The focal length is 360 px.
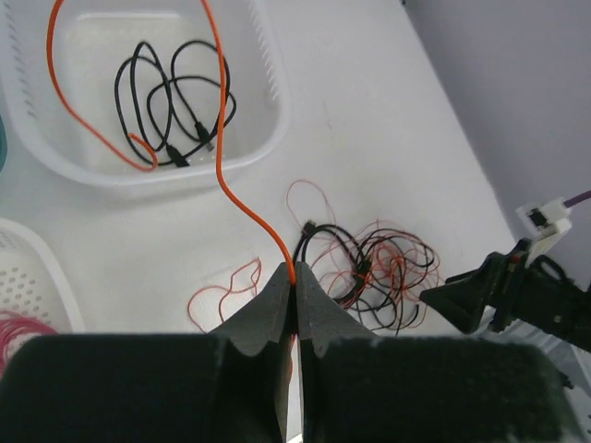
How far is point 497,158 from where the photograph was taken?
2.485 feet

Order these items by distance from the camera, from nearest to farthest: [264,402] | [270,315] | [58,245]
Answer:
[264,402]
[270,315]
[58,245]

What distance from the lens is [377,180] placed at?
63.9 cm

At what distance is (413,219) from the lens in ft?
2.118

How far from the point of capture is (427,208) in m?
0.662

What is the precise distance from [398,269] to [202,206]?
1.097ft

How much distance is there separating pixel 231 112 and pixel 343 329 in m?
0.474

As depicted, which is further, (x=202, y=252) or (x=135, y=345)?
(x=202, y=252)

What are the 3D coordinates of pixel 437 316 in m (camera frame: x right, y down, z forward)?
(0.239, 0.152, 0.619)

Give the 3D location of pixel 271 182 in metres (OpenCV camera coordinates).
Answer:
(-0.041, -0.071, 0.572)

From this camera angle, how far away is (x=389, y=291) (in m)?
0.596

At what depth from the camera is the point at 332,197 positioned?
60.1 cm

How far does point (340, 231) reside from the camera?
589mm

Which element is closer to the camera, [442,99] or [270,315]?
[270,315]

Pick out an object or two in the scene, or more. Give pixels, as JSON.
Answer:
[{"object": "black cable", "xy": [175, 101]}]

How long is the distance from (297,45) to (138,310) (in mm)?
514

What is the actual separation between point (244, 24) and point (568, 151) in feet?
1.968

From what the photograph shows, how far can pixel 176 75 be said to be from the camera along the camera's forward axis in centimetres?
54.9
